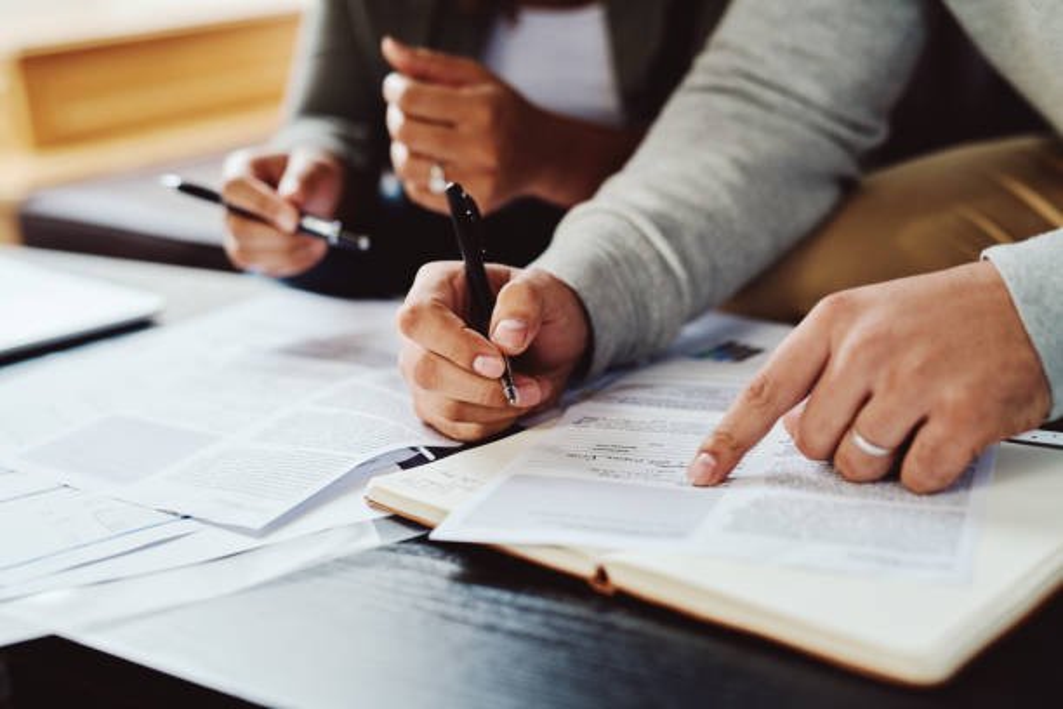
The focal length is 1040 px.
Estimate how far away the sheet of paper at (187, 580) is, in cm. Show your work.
Opposite edges: (18, 623), (420, 533)
Physical span ≈ 20.9 cm
Span in the image = √((420 − 18)² + (623 − 533)²) = 412 px
Depth = focal length × physical span ÷ span in the image = 1040 × 20.9 ÷ 412 = 52.8 cm
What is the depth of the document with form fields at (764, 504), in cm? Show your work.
Opposite edges: (442, 522), (969, 564)
Physical span ≈ 26.4 cm
Span in the image = √((969 − 442)² + (564 − 522)²) = 529 px
Depth = focal length × physical span ÷ span in the image = 1040 × 26.4 ÷ 529 = 51.9 cm
